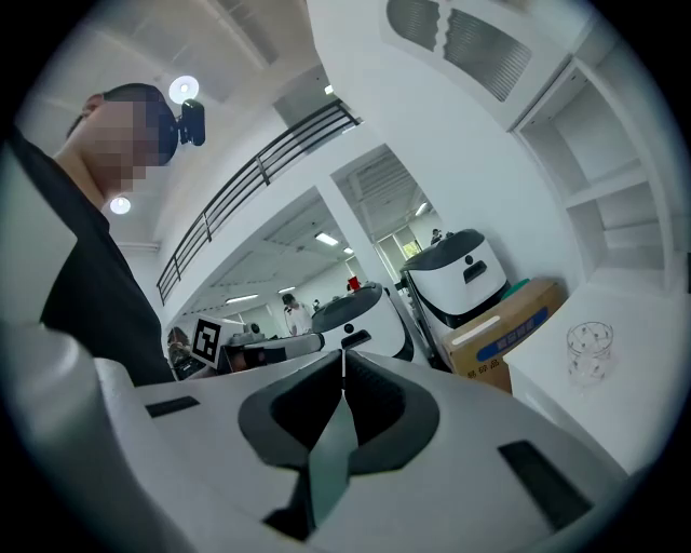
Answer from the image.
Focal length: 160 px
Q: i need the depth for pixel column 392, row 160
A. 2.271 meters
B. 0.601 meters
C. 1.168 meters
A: A
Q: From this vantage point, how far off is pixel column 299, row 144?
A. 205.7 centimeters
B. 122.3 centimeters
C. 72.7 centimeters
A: A
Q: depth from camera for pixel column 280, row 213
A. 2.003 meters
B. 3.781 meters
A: A
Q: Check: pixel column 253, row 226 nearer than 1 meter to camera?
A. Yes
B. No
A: B
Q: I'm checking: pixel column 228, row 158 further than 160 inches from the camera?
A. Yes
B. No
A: B
